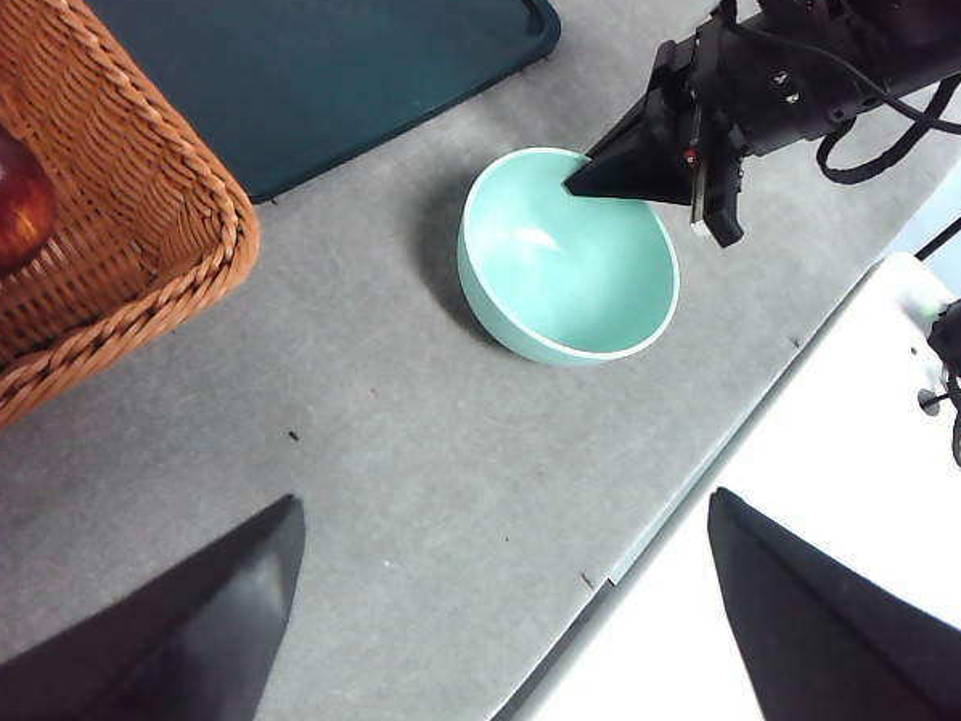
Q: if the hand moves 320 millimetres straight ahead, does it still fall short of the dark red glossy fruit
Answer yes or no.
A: no
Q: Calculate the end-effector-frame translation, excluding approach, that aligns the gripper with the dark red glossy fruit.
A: 183 millimetres to the left / 25 millimetres up
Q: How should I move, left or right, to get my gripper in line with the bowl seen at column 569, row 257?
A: right
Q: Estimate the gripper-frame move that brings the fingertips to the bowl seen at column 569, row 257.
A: 34 millimetres to the right / 35 millimetres down / 311 millimetres forward
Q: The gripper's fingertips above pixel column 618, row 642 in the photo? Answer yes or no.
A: yes
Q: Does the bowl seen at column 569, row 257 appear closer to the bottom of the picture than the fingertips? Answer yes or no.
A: no
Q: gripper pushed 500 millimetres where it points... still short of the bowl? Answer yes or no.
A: no
